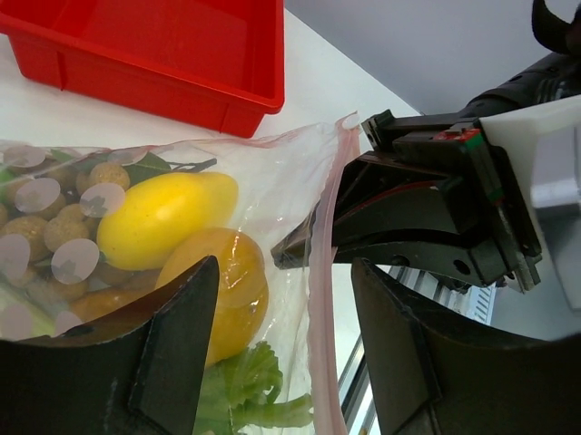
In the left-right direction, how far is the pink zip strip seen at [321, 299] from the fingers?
Best guess: 1.6 cm right.
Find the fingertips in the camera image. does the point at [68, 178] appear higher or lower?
In the camera image, the point at [68, 178] appears higher than the fingertips.
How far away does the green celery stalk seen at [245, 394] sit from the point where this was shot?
About 17.8 cm.
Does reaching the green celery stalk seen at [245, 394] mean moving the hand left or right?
Left!
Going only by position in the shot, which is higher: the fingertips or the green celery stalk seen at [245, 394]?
The fingertips are higher in the shot.
